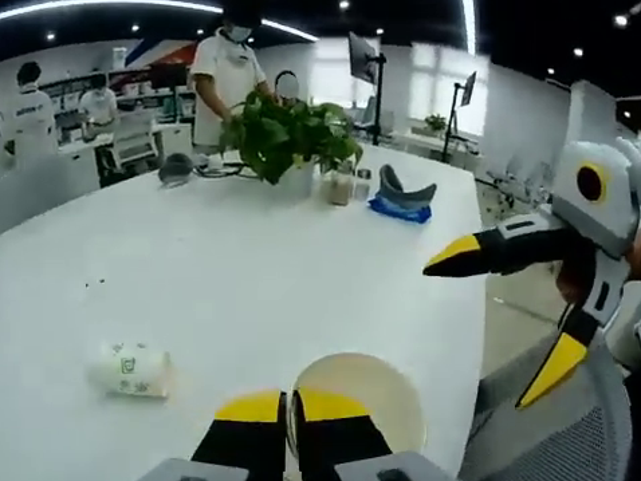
Question: Which has more distance from the camera: the spot at pixel [56, 264] or the spot at pixel [110, 107]?
(A) the spot at pixel [110, 107]
(B) the spot at pixel [56, 264]
Answer: A

Question: Looking at this photo, what's the depth of the spot at pixel [260, 46]?
(A) 2.8 metres
(B) 5.4 metres
Answer: B

Question: how far between the spot at pixel [65, 117] and the spot at pixel [314, 52]
(A) 9.8 metres
(B) 4.9 metres
Answer: B

Question: Tell me the distance between the camera and the spot at pixel [209, 287].
(A) 0.3 metres
(B) 0.1 metres
(C) 0.2 metres
(D) 0.4 metres
Answer: D

Question: At what distance from the camera does the spot at pixel [514, 330] appear?
(A) 0.6 metres
(B) 1.0 metres
(C) 1.6 metres
(D) 2.5 metres
Answer: C

Question: what's the real distance the spot at pixel [260, 46] to the spot at pixel [110, 107]
(A) 4.0 metres
(B) 6.9 metres
(C) 2.3 metres
Answer: A

